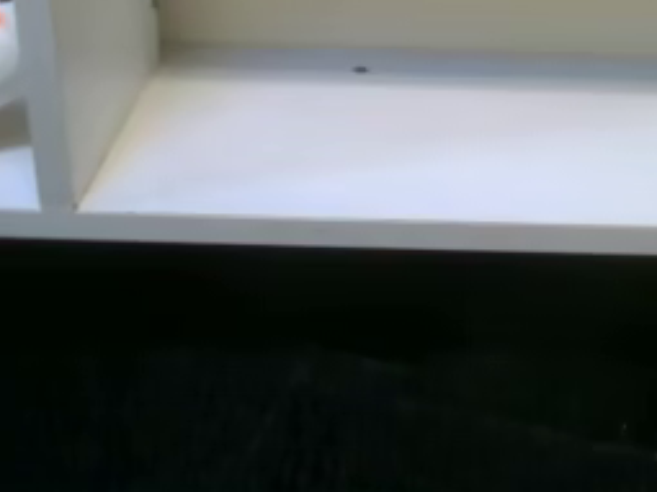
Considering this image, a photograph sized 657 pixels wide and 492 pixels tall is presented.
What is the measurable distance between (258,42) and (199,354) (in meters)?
0.20

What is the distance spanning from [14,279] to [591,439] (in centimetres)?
28.6

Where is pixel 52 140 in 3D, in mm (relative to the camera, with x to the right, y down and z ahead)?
(-97, -38, 298)

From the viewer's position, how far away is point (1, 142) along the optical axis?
35.3 cm

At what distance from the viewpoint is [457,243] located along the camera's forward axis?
1.040ft

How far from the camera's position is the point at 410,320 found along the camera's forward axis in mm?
404

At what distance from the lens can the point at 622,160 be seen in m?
0.37

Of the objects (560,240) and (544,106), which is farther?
(544,106)

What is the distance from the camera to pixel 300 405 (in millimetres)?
353

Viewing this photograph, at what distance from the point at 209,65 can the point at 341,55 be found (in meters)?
0.07

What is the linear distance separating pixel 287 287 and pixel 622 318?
0.538 ft

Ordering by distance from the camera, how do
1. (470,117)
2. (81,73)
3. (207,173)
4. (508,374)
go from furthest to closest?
1. (470,117)
2. (508,374)
3. (207,173)
4. (81,73)

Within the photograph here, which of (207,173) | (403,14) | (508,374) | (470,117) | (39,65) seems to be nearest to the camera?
(39,65)

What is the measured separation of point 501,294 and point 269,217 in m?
0.16

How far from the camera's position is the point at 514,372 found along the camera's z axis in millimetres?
373

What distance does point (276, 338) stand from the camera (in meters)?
0.39

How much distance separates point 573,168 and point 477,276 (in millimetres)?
98

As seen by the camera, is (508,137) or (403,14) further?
(403,14)

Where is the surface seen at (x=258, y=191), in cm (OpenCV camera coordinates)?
(-2.7, -2.1, 32.9)

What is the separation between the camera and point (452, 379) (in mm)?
368

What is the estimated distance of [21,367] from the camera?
1.221 ft

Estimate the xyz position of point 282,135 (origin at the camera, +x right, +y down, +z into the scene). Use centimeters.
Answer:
(-2.1, -5.0, 37.7)

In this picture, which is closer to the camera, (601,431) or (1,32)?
(1,32)
